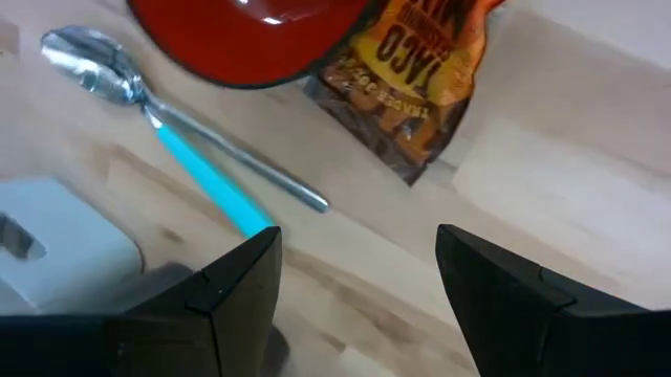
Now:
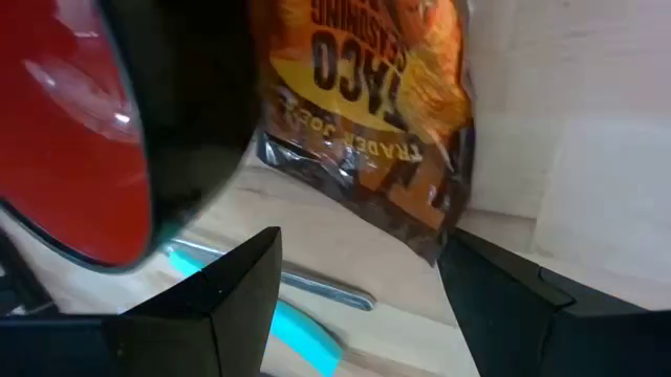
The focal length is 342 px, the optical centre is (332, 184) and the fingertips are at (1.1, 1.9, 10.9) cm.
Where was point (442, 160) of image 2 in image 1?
[439, 120]
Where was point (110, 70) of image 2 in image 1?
out of view
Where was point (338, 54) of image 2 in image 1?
[400, 43]
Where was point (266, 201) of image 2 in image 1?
[282, 109]
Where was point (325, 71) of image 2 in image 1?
[386, 50]
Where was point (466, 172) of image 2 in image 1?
[451, 131]
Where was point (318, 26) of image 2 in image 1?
[398, 22]
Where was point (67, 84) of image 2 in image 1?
out of view
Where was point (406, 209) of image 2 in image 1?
[405, 149]
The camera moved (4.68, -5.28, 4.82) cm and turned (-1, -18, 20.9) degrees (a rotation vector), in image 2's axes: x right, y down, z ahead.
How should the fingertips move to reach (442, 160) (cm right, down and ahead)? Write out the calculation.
Same point in image 1: (439, 120)
Lens distortion: small
Corrected for the turn = (439, 120) rotated by (1, 18, -20.9) degrees = (534, 43)
Disparity in y = 43 - 160 = -117 px
Pixels from centre = 43 - 184 = -141 px
Depth = (focal length * move down - pixels from centre * move ahead) / disparity = (342 * (-5.28) - (-141) * 4.82) / (-117) = (-1805.76 - (-679.62)) / (-117) = -1126.14 / (-117) = 9.6 cm
Right of the camera = (x - centre x) * depth / focal length = (442 - 332) * 9.6 / 342 = 3.1 cm
Down from the camera = (y - centre y) * depth / focal length = (160 - 184) * 9.6 / 342 = -0.7 cm
From the fingertips = (right, down, depth) - fingertips = (3.1, -0.7, 9.6) - (1.1, 1.9, 10.9) = (2.0, -2.6, -1.3) cm
Between the fingers? no
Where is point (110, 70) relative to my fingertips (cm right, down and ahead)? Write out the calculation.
Same point in image 1: out of view, so can't triangulate
Depth ≈ 10.5 cm
Right of the camera = (x - centre x) * depth / focal length = (110 - 332) * 10.5 / 342 = -6.8 cm
Down from the camera = (y - centre y) * depth / focal length = (70 - 184) * 10.5 / 342 = -3.5 cm
From the fingertips = (right, down, depth) - fingertips = (-6.8, -3.5, 10.5) - (1.1, 1.9, 10.9) = (-7.9, -5.4, -0.4) cm
Between the fingers? no
